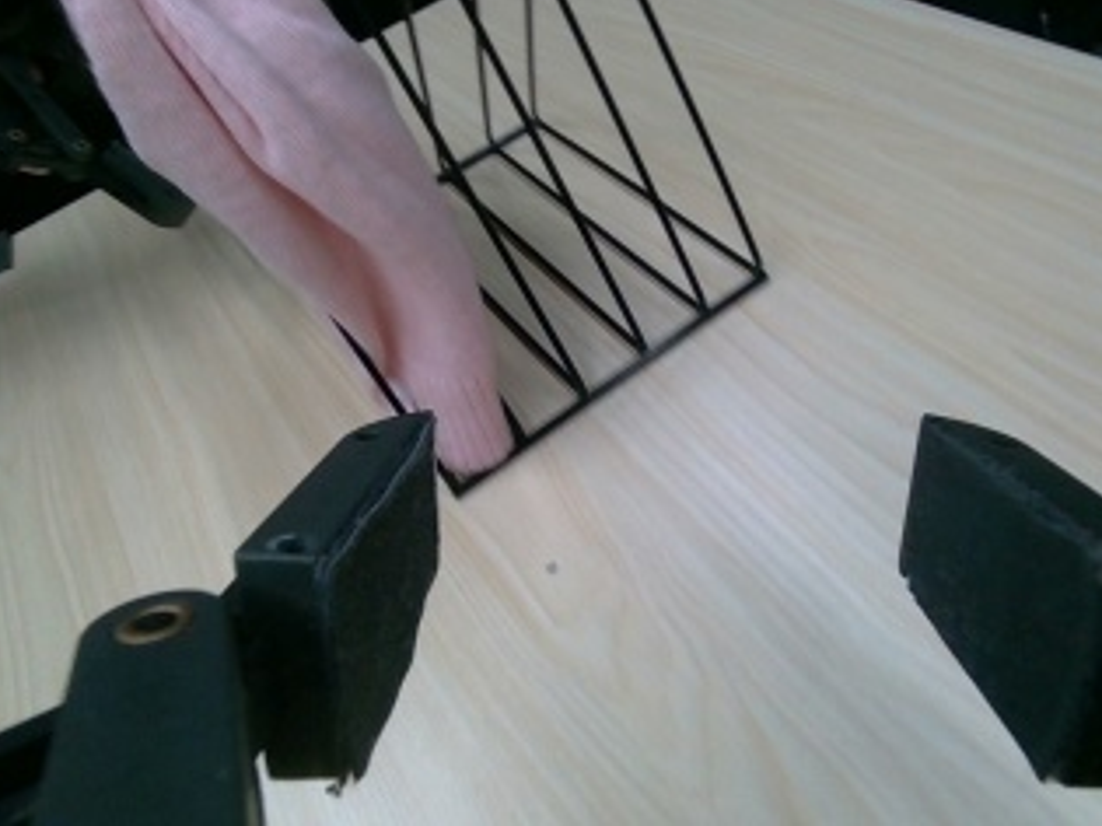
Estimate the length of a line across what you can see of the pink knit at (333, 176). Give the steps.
Real span: about 5.8 cm
Edge pixels: (250, 247), (400, 120)
Span in the image = sqrt((400 - 250)^2 + (247 - 120)^2) = 197 px
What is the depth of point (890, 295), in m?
0.312
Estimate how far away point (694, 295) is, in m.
0.333
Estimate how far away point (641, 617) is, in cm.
25.1
